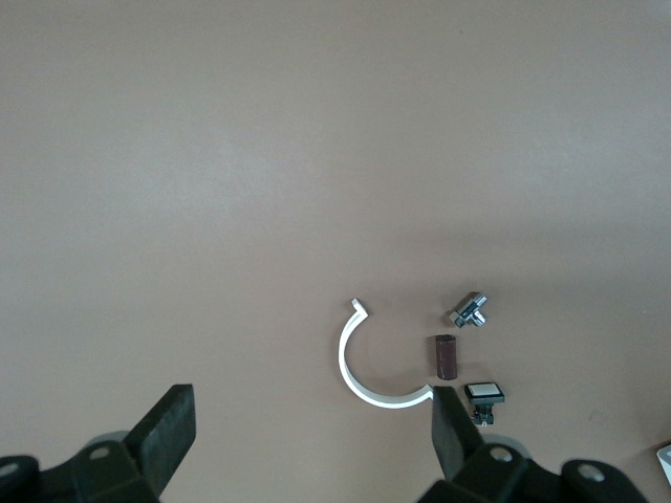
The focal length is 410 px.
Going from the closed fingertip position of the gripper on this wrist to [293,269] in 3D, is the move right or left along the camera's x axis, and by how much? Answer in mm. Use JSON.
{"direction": "left", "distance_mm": 57}

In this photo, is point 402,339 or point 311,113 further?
point 402,339

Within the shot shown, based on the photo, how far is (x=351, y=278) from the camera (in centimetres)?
60.2

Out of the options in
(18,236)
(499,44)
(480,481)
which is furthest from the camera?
(18,236)

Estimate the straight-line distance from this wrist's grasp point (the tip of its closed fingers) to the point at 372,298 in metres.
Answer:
0.445

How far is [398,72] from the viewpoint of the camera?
56.2 centimetres

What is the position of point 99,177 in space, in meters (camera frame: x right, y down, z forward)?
(-0.350, -0.114, 0.588)

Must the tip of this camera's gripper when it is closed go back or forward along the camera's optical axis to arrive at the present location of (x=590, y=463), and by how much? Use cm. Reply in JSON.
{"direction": "back", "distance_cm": 6.1}

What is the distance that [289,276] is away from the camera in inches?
23.73

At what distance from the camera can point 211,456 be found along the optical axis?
25.34 inches

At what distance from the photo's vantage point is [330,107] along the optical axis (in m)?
0.570

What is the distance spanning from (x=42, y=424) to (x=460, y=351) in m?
0.668

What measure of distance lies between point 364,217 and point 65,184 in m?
0.440

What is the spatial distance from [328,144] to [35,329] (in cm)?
53.1

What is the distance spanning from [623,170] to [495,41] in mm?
258

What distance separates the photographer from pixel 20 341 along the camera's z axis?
2.045 ft

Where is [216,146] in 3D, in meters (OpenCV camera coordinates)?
(-0.175, -0.157, 0.579)

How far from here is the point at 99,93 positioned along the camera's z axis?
0.572 metres

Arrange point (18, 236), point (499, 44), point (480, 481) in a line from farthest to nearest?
point (18, 236) > point (499, 44) > point (480, 481)

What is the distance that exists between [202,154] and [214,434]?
1.416 feet

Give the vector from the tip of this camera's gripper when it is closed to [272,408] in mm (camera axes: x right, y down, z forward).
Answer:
(-94, 175, 467)

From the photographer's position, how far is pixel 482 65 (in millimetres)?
559

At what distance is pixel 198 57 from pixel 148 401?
522 mm

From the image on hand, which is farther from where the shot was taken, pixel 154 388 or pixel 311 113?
pixel 154 388

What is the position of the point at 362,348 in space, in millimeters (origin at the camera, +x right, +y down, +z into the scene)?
(35, 140, 615)

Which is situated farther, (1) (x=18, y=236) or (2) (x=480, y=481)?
(1) (x=18, y=236)

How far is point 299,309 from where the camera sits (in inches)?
23.98
